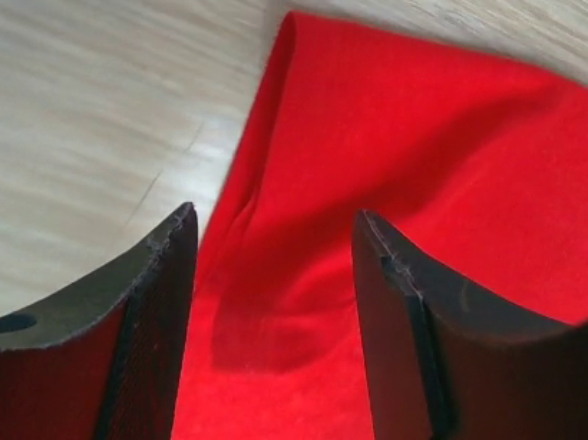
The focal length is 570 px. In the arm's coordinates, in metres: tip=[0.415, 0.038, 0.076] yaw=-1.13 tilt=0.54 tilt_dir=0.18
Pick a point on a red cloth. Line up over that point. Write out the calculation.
Red cloth: pixel (574, 202)
Going straight down, the gripper lands at: (254, 140)
Offset right in the picture ≈ 0.135 m
Offset up in the picture ≈ -0.035 m
Picture right, in the arm's axes = (cos(yaw), sin(yaw)) = (cos(-1.13), sin(-1.13)) = (0.427, -0.904)
Picture up, in the arm's axes = (-sin(yaw), cos(yaw)) = (0.904, 0.427)
Move = offset right × picture right + offset up × picture up = 0.135 × (0.427, -0.904) + (-0.035) × (0.904, 0.427) = (0.026, -0.137) m
Goal = tip + move = (0.415, 0.038) + (0.026, -0.137) = (0.441, -0.099) m
Length of the move = √(0.026² + (-0.137)²) = 0.139 m
Lined up to begin with (within 0.02 m)? 0.139 ≥ 0.02, so no
